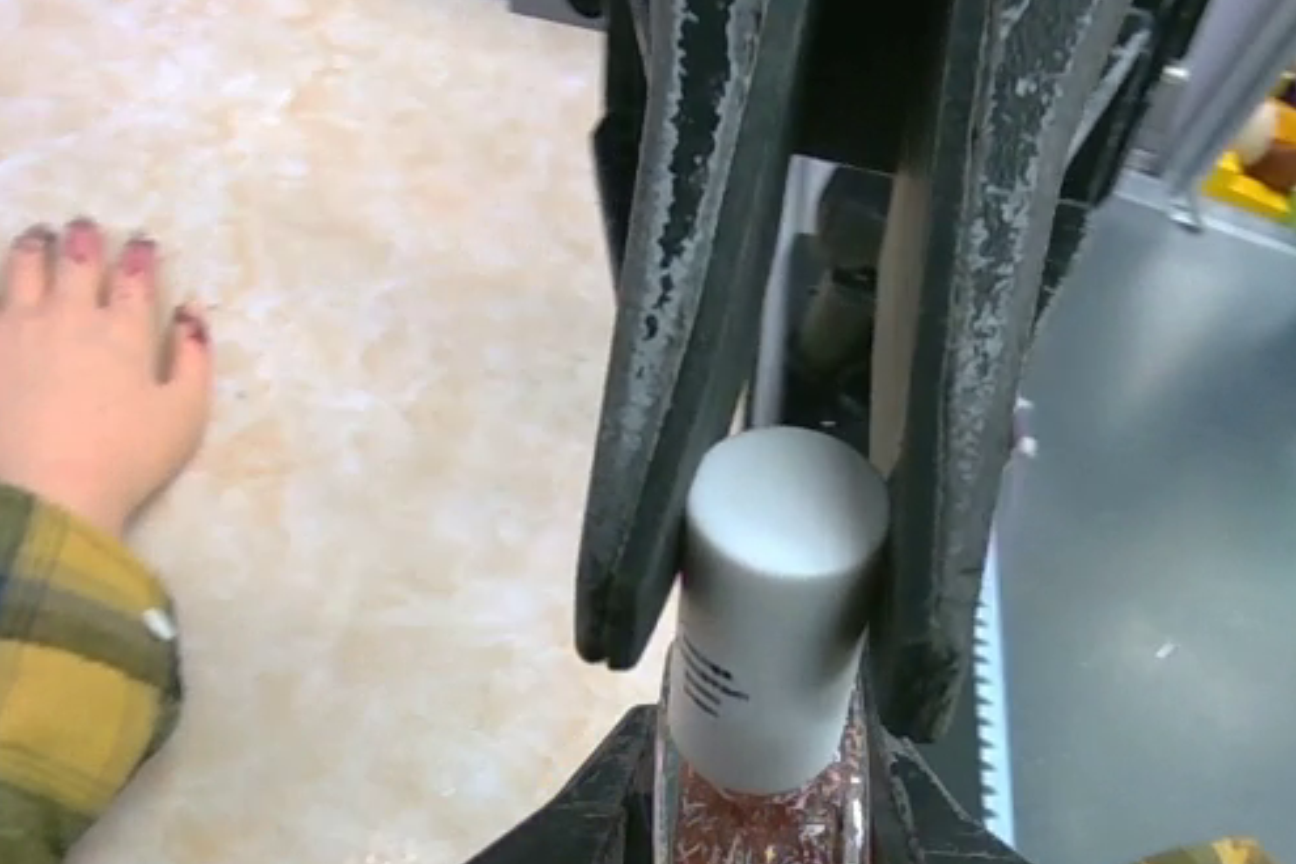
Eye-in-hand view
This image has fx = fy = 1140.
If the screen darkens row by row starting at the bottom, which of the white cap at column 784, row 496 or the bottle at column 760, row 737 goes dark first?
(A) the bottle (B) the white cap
(A)
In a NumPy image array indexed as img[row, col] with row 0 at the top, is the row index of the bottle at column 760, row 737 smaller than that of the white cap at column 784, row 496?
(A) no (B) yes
(A)
